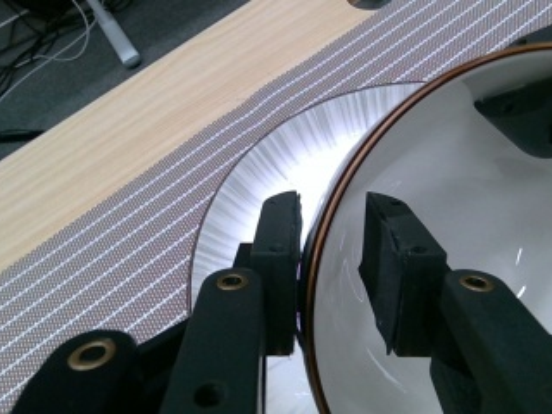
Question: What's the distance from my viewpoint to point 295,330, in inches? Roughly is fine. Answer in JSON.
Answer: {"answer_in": 3}

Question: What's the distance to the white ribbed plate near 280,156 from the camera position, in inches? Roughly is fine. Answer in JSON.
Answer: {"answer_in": 8}

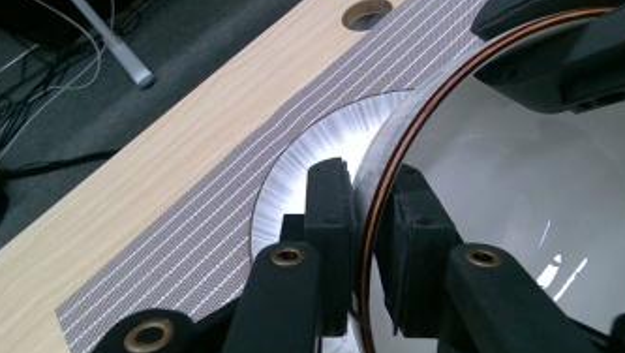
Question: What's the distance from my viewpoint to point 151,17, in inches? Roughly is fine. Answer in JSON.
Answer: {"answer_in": 75}

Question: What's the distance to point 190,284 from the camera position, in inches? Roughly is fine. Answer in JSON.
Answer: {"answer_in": 11}

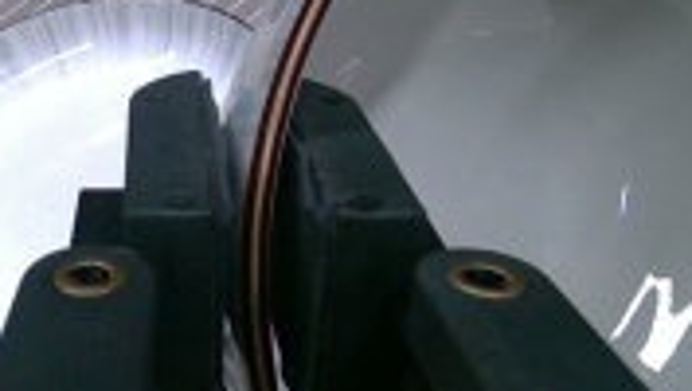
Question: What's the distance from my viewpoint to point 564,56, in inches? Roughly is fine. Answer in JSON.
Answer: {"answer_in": 6}

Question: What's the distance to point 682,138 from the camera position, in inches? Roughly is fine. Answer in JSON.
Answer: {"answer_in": 6}

